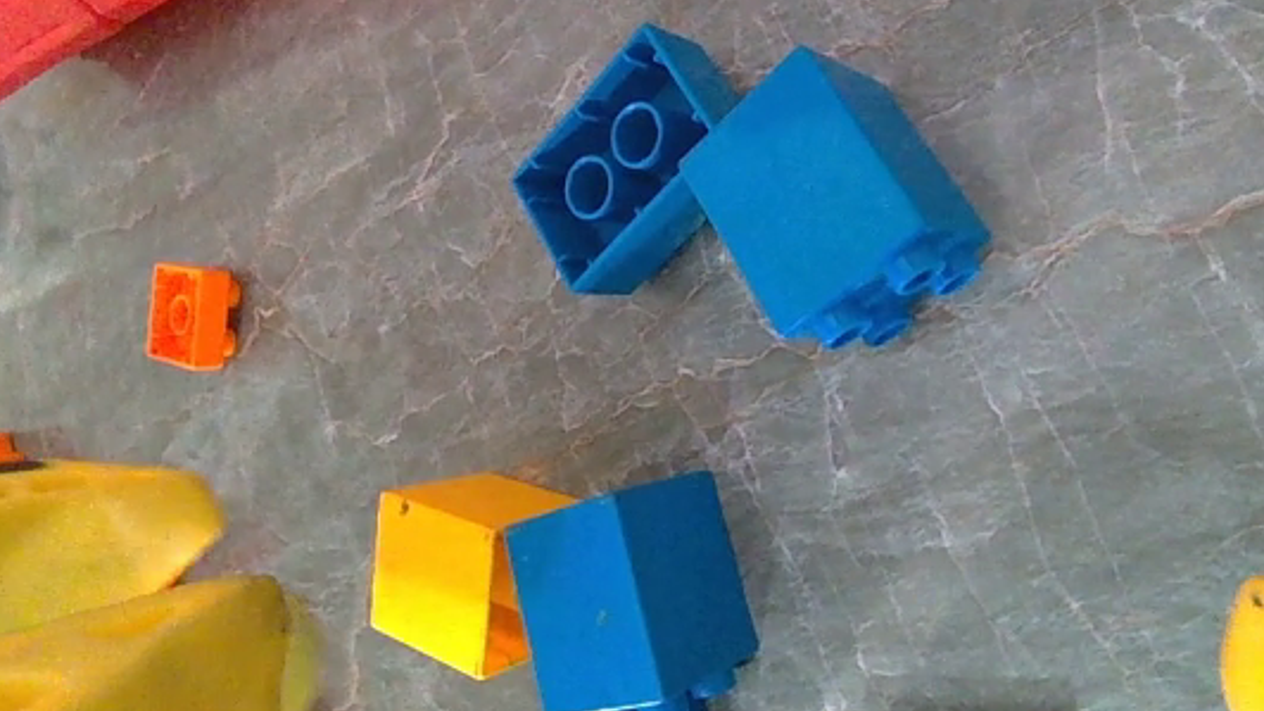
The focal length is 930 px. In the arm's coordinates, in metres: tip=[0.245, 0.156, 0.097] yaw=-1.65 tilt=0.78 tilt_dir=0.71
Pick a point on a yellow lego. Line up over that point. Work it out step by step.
Yellow lego: pixel (443, 574)
Spot straight below the gripper: (1033, 501)
Error right in the image ~ -0.118 m
Error up in the image ~ -0.022 m
Image right, in the arm's axes = (cos(yaw), sin(yaw)) = (cos(-1.65), sin(-1.65)) = (-0.079, -0.997)
Image up, in the arm's axes = (-sin(yaw), cos(yaw)) = (0.997, -0.079)
Move = error right * image right + error up * image up = -0.118 * (-0.079, -0.997) + (-0.022) * (0.997, -0.079) = (-0.013, 0.119) m
New position = tip + move = (0.245, 0.156) + (-0.013, 0.119) = (0.232, 0.275) m
Length of the move = sqrt((-0.013)**2 + 0.119**2) = 0.120 m
Already lined up (within 0.02 m)? 0.120 >= 0.02, so no
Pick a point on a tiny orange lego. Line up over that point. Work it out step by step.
Tiny orange lego: pixel (191, 312)
Spot straight below the gripper: (1033, 501)
Error right in the image ~ -0.268 m
Error up in the image ~ 0.036 m
Image right, in the arm's axes = (cos(yaw), sin(yaw)) = (cos(-1.65), sin(-1.65)) = (-0.079, -0.997)
Image up, in the arm's axes = (-sin(yaw), cos(yaw)) = (0.997, -0.079)
Move = error right * image right + error up * image up = -0.268 * (-0.079, -0.997) + 0.036 * (0.997, -0.079) = (0.057, 0.264) m
New position = tip + move = (0.245, 0.156) + (0.057, 0.264) = (0.302, 0.420) m
Length of the move = sqrt(0.057**2 + 0.264**2) = 0.270 m
Already lined up (within 0.02 m)? 0.270 >= 0.02, so no
